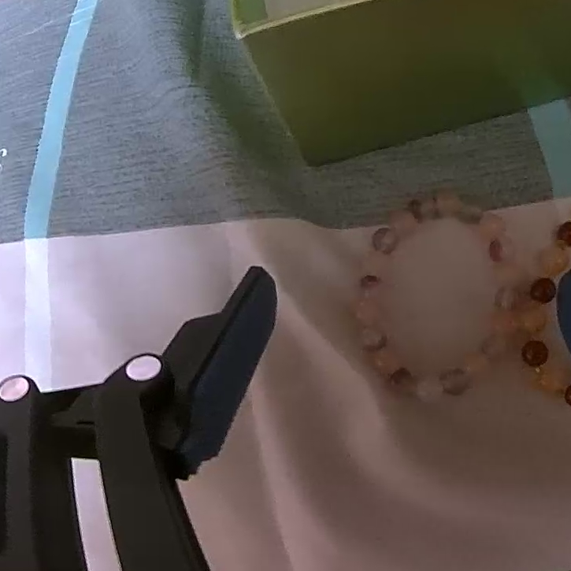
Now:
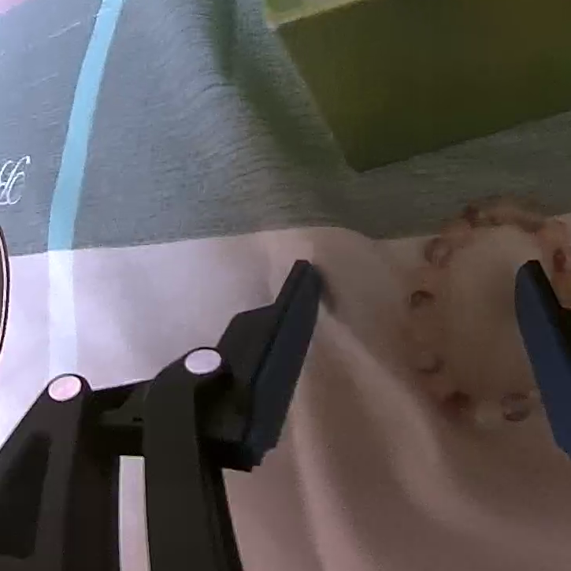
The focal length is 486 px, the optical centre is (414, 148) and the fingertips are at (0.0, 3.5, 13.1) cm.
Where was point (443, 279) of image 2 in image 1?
[389, 266]
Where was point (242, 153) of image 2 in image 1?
[206, 149]
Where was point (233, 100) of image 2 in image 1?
[198, 100]
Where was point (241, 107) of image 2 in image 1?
[206, 107]
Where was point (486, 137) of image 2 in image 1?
[431, 137]
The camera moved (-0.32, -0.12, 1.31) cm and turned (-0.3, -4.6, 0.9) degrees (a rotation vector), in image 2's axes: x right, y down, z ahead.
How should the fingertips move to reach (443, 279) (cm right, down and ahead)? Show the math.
Same point in image 1: (389, 266)
Lens distortion: too large to triangulate
Depth by eye ≈ 12.6 cm
Right of the camera = (x − centre x) × depth ÷ focal length = (443 − 414) × 12.6 ÷ 486 = 0.8 cm
Down from the camera = (y − centre y) × depth ÷ focal length = (279 − 148) × 12.6 ÷ 486 = 3.4 cm
From the fingertips = (right, down, depth) − fingertips = (0.8, 3.4, 12.6) − (0.0, 3.5, 13.1) = (0.8, -0.1, -0.5) cm
If I closed now, would that point be between the fingertips? yes
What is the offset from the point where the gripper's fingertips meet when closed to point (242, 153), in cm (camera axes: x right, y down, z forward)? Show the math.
Same point in image 1: (206, 149)
Lens distortion: too large to triangulate
Depth by eye ≈ 13.9 cm
Right of the camera ≈ -5.1 cm
Down from the camera ≈ 0.1 cm
From the fingertips = (right, down, depth) − fingertips = (-5.1, 0.1, 13.9) − (0.0, 3.5, 13.1) = (-5.1, -3.4, 0.8) cm
If I closed now, would that point be between the fingertips? no
